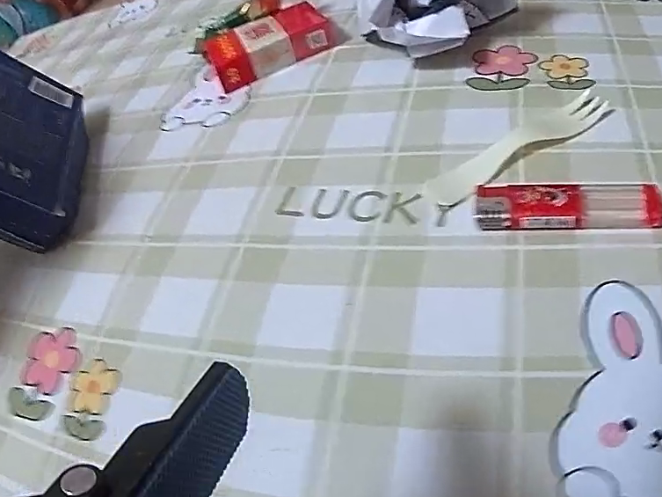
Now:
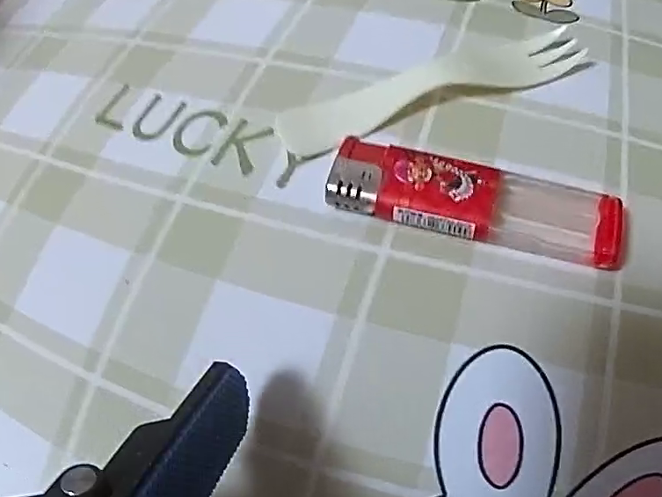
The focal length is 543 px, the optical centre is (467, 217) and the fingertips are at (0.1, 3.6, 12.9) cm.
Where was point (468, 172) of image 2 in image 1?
[560, 189]
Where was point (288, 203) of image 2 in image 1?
[451, 234]
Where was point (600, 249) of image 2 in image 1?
[651, 217]
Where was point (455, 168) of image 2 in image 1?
[552, 189]
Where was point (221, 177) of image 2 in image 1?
[396, 228]
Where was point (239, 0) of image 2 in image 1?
[353, 116]
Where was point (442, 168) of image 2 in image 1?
[544, 190]
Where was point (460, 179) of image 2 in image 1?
[556, 194]
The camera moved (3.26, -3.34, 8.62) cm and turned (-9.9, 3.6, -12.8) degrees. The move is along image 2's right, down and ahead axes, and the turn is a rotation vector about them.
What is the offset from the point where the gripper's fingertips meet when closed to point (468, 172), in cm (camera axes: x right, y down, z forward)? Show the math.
Same point in image 1: (560, 189)
Lens distortion: small
With the camera's turn undone = (560, 189) rotated by (9.9, -3.6, 12.8) degrees = (541, 113)
Parallax in x = 541 − 468 = 73 px
Pixels from centre = 541 − 467 = 74 px
Depth = (focal length × move right − pixels from centre × move ahead) ÷ parallax = (543 × 3.26 − 74 × 8.62) ÷ 73 = (1770.18 − 637.88) ÷ 73 = 1132.3 ÷ 73 = 15.5 cm
Right of the camera = (x − centre x) × depth ÷ focal length = (468 − 467) × 15.5 ÷ 543 = 0.0 cm
Down from the camera = (y − centre y) × depth ÷ focal length = (172 − 217) × 15.5 ÷ 543 = -1.3 cm
From the fingertips = (right, down, depth) − fingertips = (0.0, -1.3, 15.5) − (0.1, 3.6, 12.9) = (-0.1, -4.9, 2.6) cm
Between the fingers? no
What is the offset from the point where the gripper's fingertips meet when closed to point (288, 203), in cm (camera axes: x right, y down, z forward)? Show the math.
Same point in image 1: (451, 234)
Lens distortion: small
With the camera's turn undone = (451, 234) rotated by (9.9, -3.6, 12.8) degrees = (424, 132)
Parallax in x = 424 − 288 = 136 px
Pixels from centre = 424 − 467 = -43 px
Depth = (focal length × move right − pixels from centre × move ahead) ÷ parallax = (543 × 3.26 − (-43) × 8.62) ÷ 136 = (1770.18 − (-370.66)) ÷ 136 = 2140.84 ÷ 136 = 15.7 cm
Right of the camera ≈ -5.4 cm
Down from the camera ≈ -0.4 cm
From the fingertips = (right, down, depth) − fingertips = (-5.4, -0.4, 15.7) − (0.1, 3.6, 12.9) = (-5.5, -4.0, 2.8) cm
Between the fingers? no
